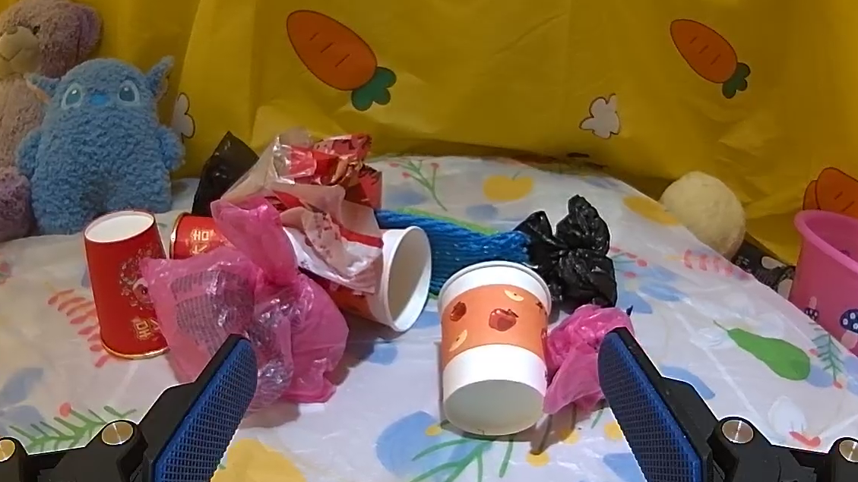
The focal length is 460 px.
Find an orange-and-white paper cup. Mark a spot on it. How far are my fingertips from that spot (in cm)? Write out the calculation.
Where the fingertips would meet: at (426, 336), depth ≈ 13.1 cm
Orange-and-white paper cup: at (495, 343), depth ≈ 22.4 cm
Ahead = object depth - fingertip depth = 22.4 - 13.1 = 9.3 cm
Right of the fingertips ≈ 3.4 cm
Down from the fingertips ≈ 2.9 cm
Total distance = sqrt(ahead^2 + right^2 + down^2) = sqrt(9.3^2 + 3.4^2 + 2.9^2) = 10.3 cm
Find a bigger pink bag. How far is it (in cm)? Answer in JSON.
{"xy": [252, 309], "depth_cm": 22.6}
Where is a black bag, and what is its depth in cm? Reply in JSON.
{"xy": [575, 248], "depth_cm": 34.7}
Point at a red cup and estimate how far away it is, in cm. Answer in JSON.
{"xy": [125, 284], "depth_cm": 24.0}
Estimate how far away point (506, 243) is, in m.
0.317
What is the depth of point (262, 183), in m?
0.276
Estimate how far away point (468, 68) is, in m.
0.540
